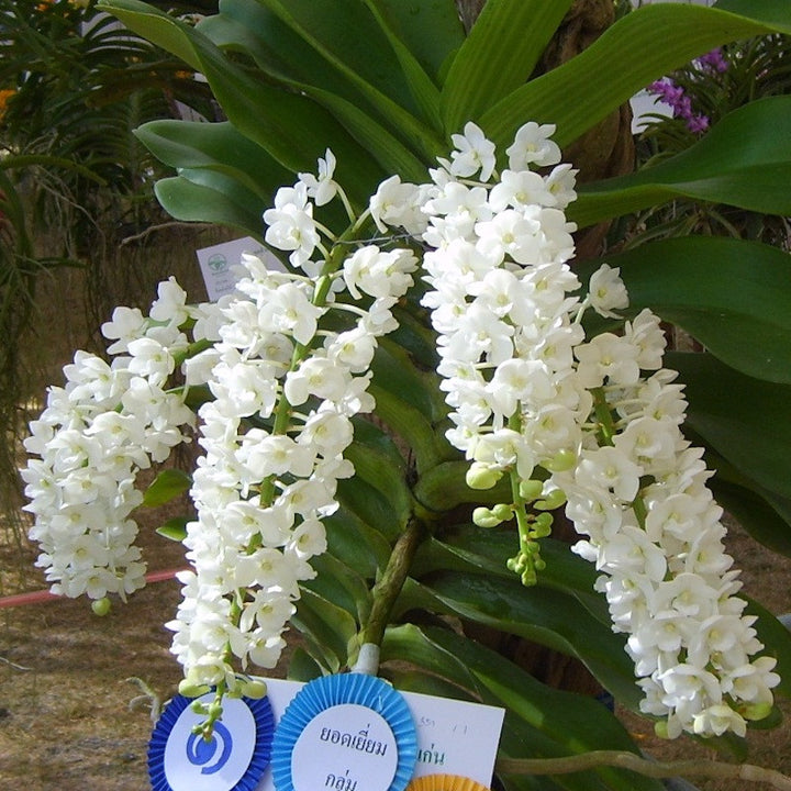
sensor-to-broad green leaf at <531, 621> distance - 1128 millimetres
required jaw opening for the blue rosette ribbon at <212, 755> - 89 millimetres
